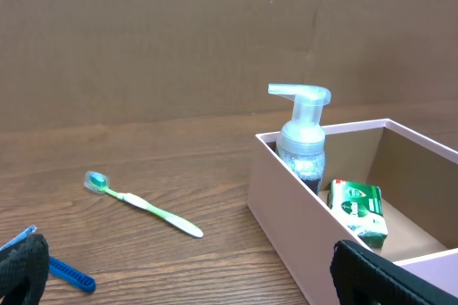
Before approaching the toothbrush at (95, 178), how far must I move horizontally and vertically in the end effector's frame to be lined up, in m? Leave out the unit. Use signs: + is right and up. -0.132, -0.139
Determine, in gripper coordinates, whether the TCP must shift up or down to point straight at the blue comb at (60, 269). down
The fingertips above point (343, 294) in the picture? Yep
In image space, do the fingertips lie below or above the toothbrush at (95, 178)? Below
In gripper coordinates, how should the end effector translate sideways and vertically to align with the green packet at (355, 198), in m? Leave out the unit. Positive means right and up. +0.194, -0.134
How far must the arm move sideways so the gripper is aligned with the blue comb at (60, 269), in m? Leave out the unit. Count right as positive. -0.131
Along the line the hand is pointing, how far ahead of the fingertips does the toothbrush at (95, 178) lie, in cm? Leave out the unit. 26.3
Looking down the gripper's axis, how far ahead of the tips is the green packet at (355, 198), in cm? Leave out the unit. 21.1
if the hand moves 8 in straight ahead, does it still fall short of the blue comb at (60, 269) Nope
